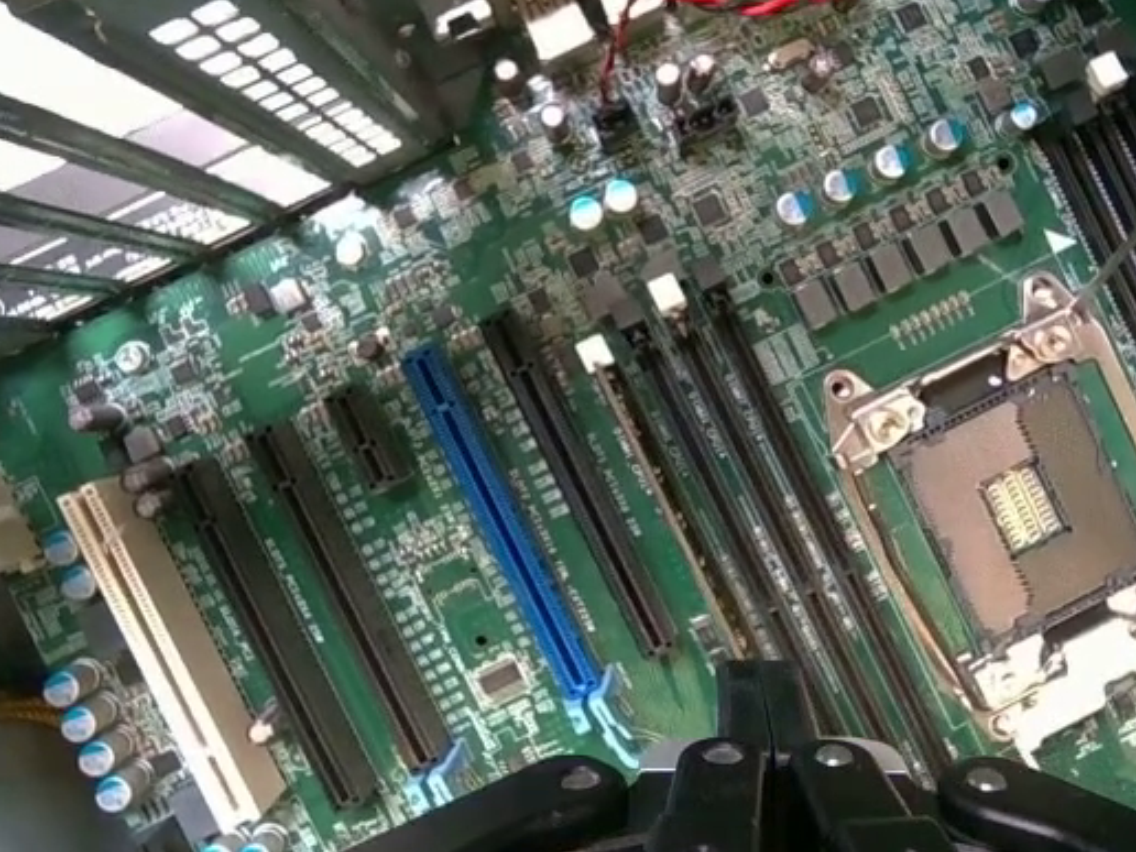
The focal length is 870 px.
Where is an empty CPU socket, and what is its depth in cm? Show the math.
Pixel: (1020, 509)
Endpoints: (953, 362), (1108, 691)
Size in the image = √((1108 − 953)² + (691 − 362)²) = 364 px
True size ≈ 8.7 cm
Distance = focal length × true size / size in the image = 870 × 8.7 / 364 = 20.8 cm
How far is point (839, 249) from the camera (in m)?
0.22
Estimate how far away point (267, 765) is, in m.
0.20
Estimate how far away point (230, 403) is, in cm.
21.1
